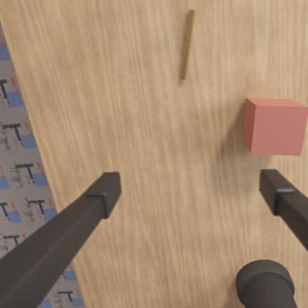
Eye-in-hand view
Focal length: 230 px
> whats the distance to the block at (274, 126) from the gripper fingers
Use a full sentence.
The block at (274, 126) is located 0.168 m from the end effector's fingertips.
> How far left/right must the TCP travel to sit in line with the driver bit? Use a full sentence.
The left/right displacement of the driver bit relative to the tool tip is 0.001 m left.
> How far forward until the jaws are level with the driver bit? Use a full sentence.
Moving straight along its axis, the tool tip reaches the level of the driver bit after 0.192 m.
